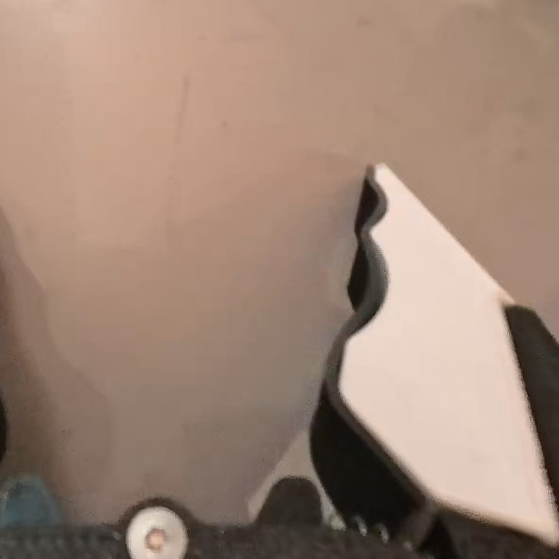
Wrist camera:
Farther one, the spot at <426, 224> or the spot at <278, 387>?
The spot at <278, 387>

Not the pixel distance, the real one: how far is the spot at <426, 224> from the spot at <141, 495> (cm)?
9.6cm

Estimate the distance between the camera and the spot at <310, 219>. [cm]
15.5cm

Distance of the spot at <262, 344> relative to the spot at <204, 423> (cm)?
2.6cm

Range to the spot at <262, 344> (cm)?
14.9cm

what is distance of the spot at <141, 495> to the camera
[cm]
13.9cm

i need the depth for the spot at <204, 423>
[cm]
14.4cm

What's the camera depth reading for the spot at <144, 113> (cm)?
14.5cm

